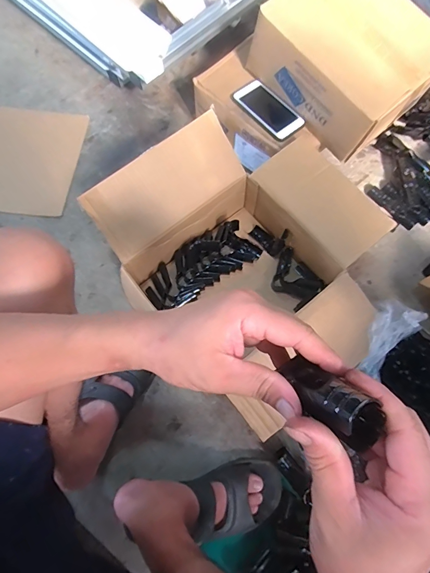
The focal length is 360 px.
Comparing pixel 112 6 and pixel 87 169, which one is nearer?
pixel 87 169

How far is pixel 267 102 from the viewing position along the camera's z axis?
2.751 feet

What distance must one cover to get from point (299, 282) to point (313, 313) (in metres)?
0.13

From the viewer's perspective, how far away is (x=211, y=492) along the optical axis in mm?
619

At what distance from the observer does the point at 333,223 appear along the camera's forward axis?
705 mm

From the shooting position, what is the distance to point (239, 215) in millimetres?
830

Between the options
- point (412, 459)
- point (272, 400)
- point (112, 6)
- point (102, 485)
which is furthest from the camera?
point (112, 6)

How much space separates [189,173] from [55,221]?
36.6 cm

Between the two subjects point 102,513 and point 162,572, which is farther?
point 102,513

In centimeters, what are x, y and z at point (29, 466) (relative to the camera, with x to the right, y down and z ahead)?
(-21.2, 20.7, 41.8)

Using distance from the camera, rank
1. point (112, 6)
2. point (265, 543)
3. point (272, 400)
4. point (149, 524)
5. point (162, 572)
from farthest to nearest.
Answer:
point (112, 6)
point (265, 543)
point (149, 524)
point (162, 572)
point (272, 400)

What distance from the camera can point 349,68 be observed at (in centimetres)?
70.1

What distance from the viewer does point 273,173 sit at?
0.73 meters

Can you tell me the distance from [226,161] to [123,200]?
0.694 ft

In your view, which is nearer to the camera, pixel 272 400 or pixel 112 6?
pixel 272 400

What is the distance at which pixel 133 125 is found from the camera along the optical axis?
93.4 centimetres

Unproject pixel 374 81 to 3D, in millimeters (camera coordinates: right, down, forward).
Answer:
(303, -392, 696)

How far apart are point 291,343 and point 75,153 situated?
0.84 metres

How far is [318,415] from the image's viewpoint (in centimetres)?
24.1

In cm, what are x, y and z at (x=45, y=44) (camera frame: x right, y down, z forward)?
(-47.5, -67.6, 102.0)

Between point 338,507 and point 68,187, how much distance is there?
862mm

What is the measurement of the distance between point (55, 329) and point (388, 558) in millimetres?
266

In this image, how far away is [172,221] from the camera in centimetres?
68.9
